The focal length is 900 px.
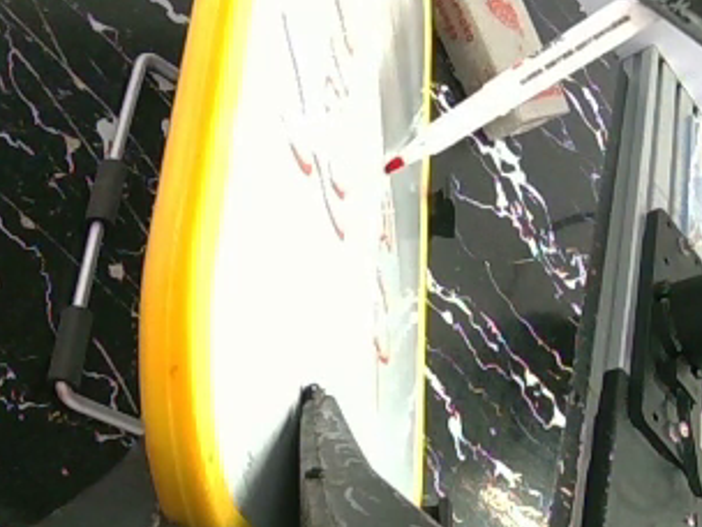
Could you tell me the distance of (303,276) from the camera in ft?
0.468

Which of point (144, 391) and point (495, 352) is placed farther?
point (495, 352)

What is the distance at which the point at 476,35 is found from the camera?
53.3 centimetres

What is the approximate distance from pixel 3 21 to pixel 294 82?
21.9 centimetres

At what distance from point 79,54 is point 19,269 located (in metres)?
0.095

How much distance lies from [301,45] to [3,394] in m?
0.172

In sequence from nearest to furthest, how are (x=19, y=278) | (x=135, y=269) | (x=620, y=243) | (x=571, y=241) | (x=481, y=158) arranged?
1. (x=19, y=278)
2. (x=135, y=269)
3. (x=481, y=158)
4. (x=571, y=241)
5. (x=620, y=243)

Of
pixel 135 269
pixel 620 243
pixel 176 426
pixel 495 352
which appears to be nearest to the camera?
pixel 176 426

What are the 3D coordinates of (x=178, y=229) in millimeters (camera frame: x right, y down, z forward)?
(-17, -3, 89)

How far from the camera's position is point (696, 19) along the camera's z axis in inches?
9.15

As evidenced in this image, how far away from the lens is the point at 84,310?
0.291 m

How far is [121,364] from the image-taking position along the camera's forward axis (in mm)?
297

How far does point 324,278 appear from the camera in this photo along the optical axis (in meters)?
0.159

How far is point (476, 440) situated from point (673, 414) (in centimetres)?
19.9

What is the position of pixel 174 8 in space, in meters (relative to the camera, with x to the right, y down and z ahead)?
(-0.076, -0.108, 0.381)

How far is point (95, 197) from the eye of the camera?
31.3cm

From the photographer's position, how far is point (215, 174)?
0.309ft

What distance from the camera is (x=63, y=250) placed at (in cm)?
29.7

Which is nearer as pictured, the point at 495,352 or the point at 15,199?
the point at 15,199

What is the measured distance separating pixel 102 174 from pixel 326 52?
0.178m

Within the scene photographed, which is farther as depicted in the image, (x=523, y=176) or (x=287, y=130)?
(x=523, y=176)

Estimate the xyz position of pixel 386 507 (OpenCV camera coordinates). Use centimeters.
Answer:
(0.4, 2.7, 9.8)

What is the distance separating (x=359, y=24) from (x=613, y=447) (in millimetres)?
376
